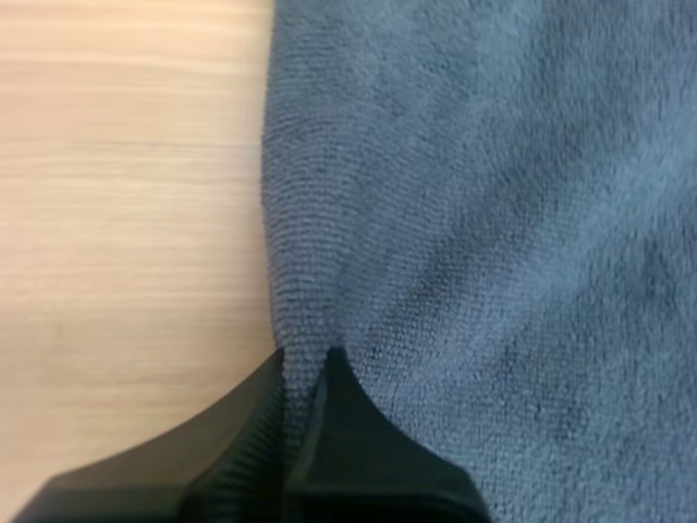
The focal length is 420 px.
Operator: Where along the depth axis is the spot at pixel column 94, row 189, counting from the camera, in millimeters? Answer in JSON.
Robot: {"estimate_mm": 134}
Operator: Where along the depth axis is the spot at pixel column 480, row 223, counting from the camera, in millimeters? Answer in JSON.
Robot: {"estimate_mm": 143}
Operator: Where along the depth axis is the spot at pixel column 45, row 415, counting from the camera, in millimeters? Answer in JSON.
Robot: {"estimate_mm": 123}
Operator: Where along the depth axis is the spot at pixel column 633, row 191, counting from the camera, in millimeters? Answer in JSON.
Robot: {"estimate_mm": 148}
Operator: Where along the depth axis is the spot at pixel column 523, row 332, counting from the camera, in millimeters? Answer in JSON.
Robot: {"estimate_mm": 139}
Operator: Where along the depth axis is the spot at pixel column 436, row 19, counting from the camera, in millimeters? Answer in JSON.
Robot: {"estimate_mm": 154}
